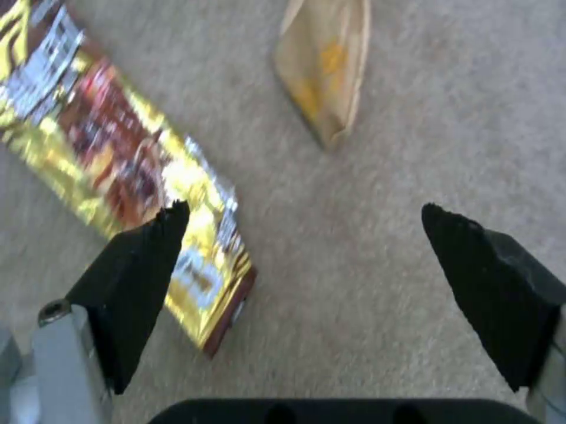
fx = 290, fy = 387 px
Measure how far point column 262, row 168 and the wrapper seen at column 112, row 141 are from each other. That's roughly 9.9 cm.
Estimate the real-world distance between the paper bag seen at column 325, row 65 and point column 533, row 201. The distance is about 23.4 cm.
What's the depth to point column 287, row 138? I'd say 22.3 cm.
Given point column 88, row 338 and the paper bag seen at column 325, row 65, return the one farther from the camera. My answer is the paper bag seen at column 325, row 65.
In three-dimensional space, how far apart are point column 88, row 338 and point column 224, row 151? It's about 15.3 cm.
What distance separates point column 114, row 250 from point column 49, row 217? Roughly 12.6 cm in a straight line.
